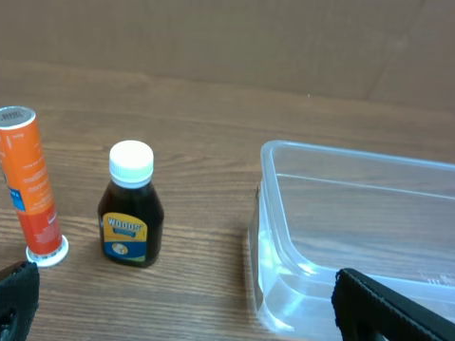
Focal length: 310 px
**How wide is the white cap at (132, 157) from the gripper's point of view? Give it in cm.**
~2.8 centimeters

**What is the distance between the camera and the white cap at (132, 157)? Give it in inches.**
~8.1 inches

